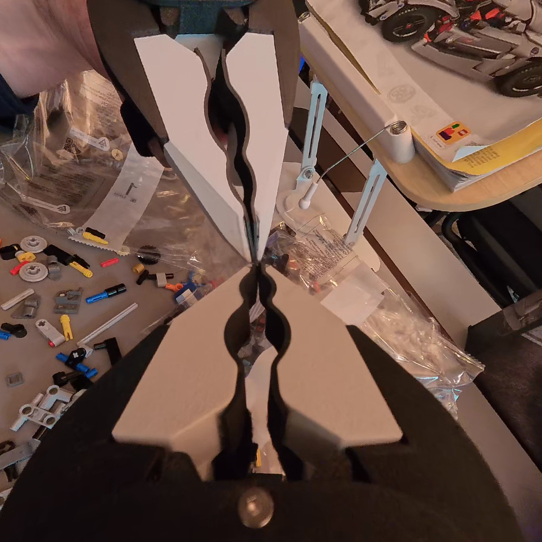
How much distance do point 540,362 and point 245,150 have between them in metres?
0.365

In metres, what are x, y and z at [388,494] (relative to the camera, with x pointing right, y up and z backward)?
(0.020, -0.038, -0.049)

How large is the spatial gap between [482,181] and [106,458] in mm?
260

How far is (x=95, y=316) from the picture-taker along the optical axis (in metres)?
0.241

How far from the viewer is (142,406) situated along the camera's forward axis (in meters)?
0.066

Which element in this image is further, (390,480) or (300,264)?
(300,264)

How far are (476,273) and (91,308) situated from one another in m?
1.328

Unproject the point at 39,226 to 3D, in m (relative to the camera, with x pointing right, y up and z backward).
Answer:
(-0.211, 0.038, -0.271)

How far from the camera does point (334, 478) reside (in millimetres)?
54

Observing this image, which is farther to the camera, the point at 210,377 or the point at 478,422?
the point at 478,422

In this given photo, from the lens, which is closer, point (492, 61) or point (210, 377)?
point (210, 377)

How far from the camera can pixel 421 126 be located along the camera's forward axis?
0.792ft

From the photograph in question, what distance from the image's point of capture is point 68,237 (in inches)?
10.38

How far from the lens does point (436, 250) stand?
1.723ft

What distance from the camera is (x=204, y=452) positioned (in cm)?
6.6

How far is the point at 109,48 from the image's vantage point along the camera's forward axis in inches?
4.99

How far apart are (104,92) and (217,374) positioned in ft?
1.257
